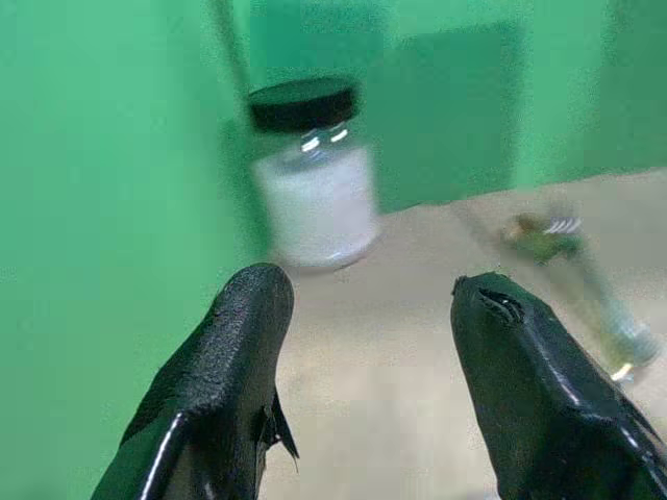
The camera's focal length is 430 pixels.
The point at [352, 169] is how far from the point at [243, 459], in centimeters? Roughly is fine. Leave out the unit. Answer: 30
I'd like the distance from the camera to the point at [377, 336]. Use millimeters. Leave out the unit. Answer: 323
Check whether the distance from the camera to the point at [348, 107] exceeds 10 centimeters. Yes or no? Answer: yes
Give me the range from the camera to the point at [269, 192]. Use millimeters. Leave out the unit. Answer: 366
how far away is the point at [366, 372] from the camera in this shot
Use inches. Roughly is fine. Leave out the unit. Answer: 12
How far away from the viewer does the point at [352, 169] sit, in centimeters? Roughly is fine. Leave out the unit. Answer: 35
